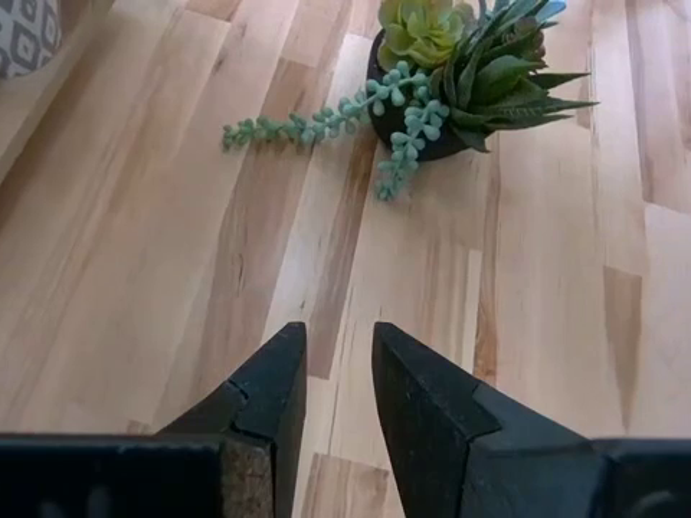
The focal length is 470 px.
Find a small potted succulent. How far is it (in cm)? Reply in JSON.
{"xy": [458, 87], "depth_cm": 26.5}
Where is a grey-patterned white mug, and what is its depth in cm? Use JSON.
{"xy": [0, 35], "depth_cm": 23.0}
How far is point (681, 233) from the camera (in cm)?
36.3
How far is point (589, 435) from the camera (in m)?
0.286
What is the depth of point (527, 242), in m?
0.334
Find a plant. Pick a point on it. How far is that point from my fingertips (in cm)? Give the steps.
Where the fingertips would meet: pixel (345, 344), depth ≈ 11.0 cm
Plant: pixel (422, 26), depth ≈ 28.8 cm
Forward = object depth - fingertip depth = 28.8 - 11.0 = 17.8 cm
Right of the fingertips ≈ 6.4 cm
Down from the fingertips ≈ -16.6 cm
Straight-line distance = √(forward² + right² + down²) = √(17.8² + 6.4² + (-16.6)²) = 25.2 cm
